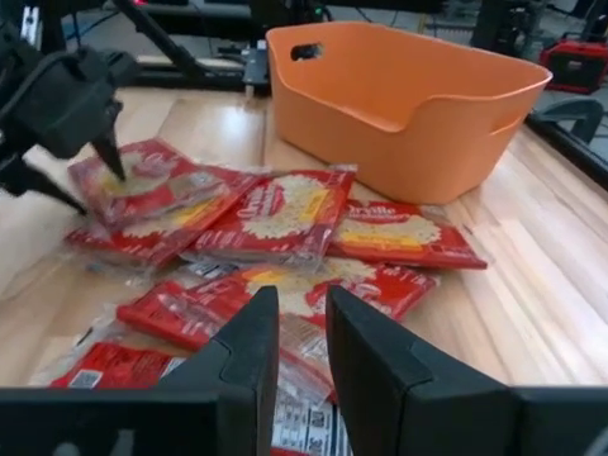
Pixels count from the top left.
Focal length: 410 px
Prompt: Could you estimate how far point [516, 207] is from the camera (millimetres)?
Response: 446 mm

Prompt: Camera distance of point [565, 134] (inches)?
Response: 23 in

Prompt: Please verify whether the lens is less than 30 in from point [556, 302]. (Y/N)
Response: Y

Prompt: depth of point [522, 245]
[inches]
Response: 15 in

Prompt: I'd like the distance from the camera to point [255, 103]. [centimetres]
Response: 62 cm

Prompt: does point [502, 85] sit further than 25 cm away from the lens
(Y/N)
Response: Y

